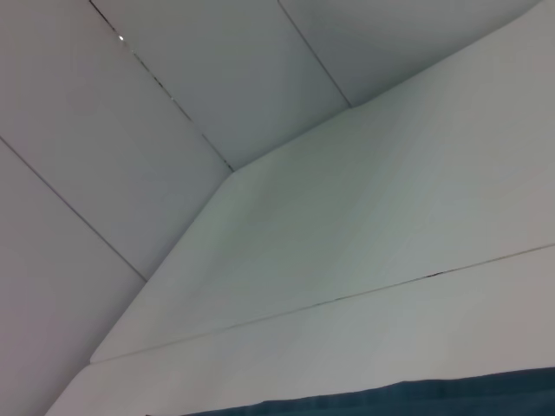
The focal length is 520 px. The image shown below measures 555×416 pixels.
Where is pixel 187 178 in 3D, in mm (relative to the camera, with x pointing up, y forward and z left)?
(78, 1260, 227)

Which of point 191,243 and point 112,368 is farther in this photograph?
point 191,243

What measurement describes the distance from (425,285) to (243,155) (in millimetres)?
880

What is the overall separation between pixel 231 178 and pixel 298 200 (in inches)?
18.75

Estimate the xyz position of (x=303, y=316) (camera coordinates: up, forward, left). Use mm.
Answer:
(-116, 574, -23)

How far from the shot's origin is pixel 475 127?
66.1 centimetres

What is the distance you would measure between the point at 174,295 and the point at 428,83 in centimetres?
56.8

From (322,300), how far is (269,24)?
0.678 meters

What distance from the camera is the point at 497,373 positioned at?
35.0 centimetres

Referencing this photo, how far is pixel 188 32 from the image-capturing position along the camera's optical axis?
1.150 meters

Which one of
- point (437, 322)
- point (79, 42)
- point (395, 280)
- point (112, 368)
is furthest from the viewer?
point (79, 42)

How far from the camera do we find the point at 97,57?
1.174 meters

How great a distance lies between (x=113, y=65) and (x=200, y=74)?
0.646 feet

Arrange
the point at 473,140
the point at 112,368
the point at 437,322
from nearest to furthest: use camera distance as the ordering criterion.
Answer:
1. the point at 437,322
2. the point at 473,140
3. the point at 112,368

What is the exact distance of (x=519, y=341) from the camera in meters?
0.364

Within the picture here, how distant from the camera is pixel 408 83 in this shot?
0.980m

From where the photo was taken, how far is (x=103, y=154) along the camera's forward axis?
1.122 metres

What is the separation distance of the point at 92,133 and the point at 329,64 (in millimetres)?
517

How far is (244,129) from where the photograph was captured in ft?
4.102

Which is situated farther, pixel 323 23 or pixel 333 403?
pixel 323 23

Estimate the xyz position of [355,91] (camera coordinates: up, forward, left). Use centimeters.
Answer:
(24.1, 106.6, -14.9)

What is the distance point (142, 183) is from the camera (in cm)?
117.0
